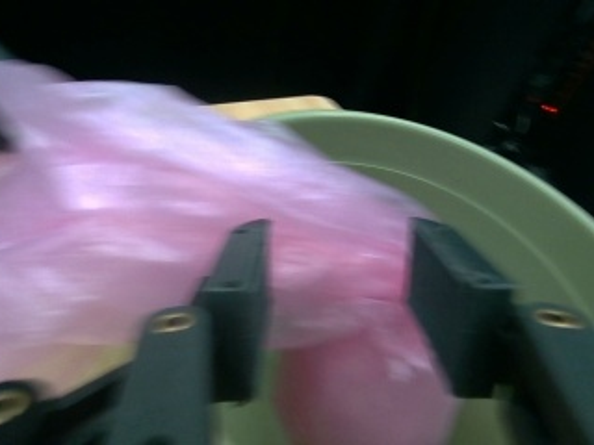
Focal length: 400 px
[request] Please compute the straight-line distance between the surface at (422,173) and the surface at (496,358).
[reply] About 18.5 cm
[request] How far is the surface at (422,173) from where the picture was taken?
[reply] About 24.7 cm
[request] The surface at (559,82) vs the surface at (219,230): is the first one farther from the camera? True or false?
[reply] True
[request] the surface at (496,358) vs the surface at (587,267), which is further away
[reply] The surface at (587,267)
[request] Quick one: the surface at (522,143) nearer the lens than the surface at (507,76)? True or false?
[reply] False
